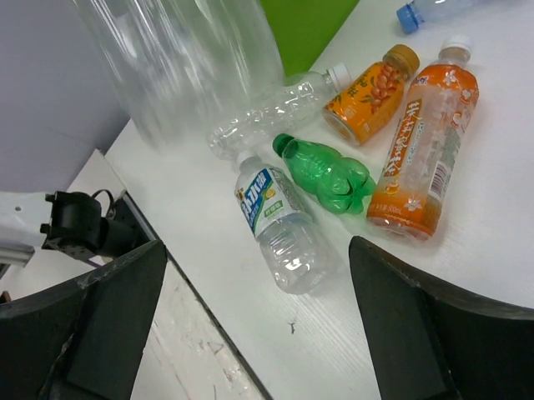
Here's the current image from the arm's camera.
Width-wise, the blue label comes in at 7cm.
Along the camera's viewing axis, the blue label is 36cm out.
The camera is separated from the blue cap by 39cm.
